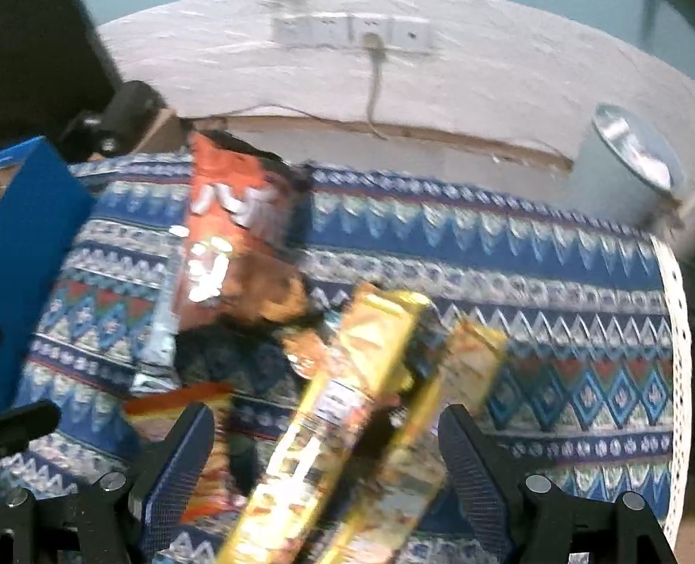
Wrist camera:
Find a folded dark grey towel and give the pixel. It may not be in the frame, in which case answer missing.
missing

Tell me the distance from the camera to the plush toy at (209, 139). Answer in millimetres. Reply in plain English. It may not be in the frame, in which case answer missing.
missing

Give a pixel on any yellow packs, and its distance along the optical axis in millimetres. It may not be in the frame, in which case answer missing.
(335, 454), 184 millimetres

